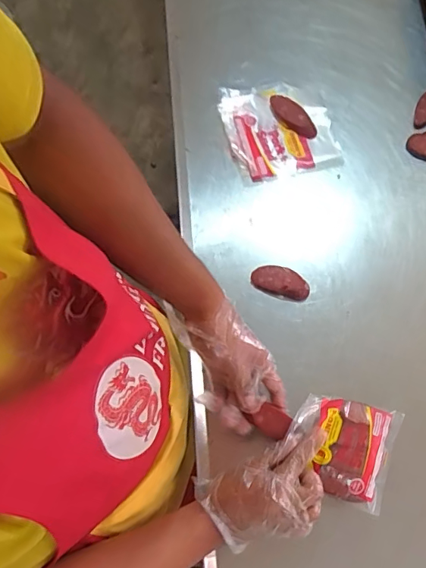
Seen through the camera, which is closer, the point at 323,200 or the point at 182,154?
the point at 323,200

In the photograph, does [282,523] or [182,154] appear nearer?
[282,523]

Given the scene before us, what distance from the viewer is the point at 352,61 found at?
0.919m

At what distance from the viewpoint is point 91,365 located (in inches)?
13.76

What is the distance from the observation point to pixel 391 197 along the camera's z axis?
77.7 centimetres

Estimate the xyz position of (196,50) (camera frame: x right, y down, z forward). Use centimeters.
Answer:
(-0.4, -39.0, 93.0)

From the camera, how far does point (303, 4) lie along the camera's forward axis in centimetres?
99.7

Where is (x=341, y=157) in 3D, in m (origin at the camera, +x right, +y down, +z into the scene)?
(0.238, -0.211, 0.823)

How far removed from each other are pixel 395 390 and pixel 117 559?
1.430 feet

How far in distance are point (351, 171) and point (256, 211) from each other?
7.26 inches

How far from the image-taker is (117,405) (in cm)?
38.4

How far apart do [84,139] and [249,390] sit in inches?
12.39

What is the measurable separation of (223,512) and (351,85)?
778 mm

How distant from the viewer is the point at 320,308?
70.4 centimetres

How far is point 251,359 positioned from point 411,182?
17.96 inches

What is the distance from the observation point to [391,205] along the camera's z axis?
0.772m

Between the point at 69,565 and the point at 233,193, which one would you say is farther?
the point at 233,193

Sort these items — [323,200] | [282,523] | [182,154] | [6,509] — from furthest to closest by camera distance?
[182,154] > [323,200] > [282,523] > [6,509]

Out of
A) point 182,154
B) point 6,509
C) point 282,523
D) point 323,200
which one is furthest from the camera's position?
point 182,154

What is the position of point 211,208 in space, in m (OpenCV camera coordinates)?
(0.014, -0.114, 0.819)

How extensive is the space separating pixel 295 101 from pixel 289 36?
181 millimetres

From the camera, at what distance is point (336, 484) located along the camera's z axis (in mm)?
541

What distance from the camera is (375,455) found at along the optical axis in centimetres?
54.2
